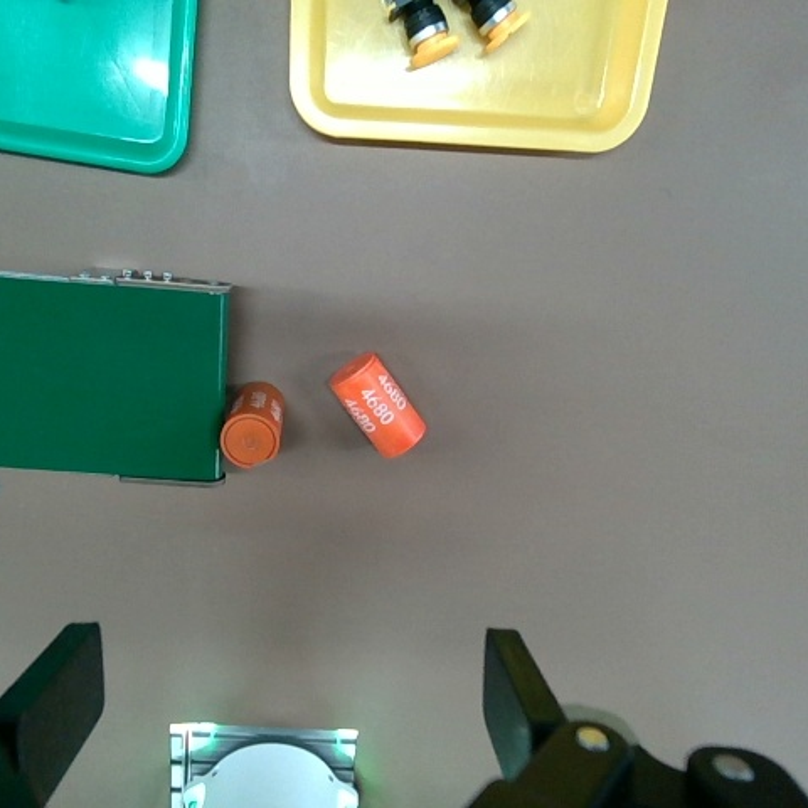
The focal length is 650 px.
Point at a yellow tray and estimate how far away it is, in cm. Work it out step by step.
Location: (541, 110)
Edges: (290, 76), (653, 76)
Span in pixels = 653 - 290 = 363 px
Actual span: about 26.9 cm
Distance from the camera = focal length * actual span / span in pixels = 650 * 26.9 / 363 = 48.2 cm
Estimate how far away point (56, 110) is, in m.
0.490
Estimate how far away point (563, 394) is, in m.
0.574
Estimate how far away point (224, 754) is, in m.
0.696
